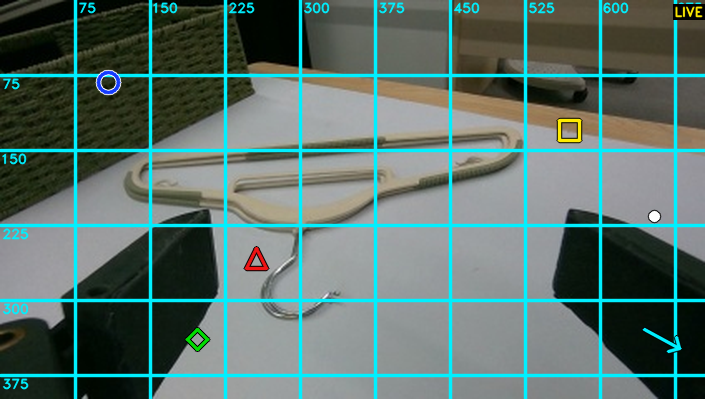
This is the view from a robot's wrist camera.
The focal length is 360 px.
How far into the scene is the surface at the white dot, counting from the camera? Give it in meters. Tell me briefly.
Maybe 0.266 m.
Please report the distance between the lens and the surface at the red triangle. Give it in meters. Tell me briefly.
Roughly 0.280 m.
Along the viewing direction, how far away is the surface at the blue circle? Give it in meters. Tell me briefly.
0.392 m from the camera.
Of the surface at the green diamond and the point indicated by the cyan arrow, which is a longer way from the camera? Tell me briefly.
Probably the surface at the green diamond.
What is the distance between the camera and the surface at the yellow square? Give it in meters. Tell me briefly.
I'd estimate 0.405 m.
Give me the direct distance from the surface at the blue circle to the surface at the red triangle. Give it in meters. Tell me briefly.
approx 0.283 m
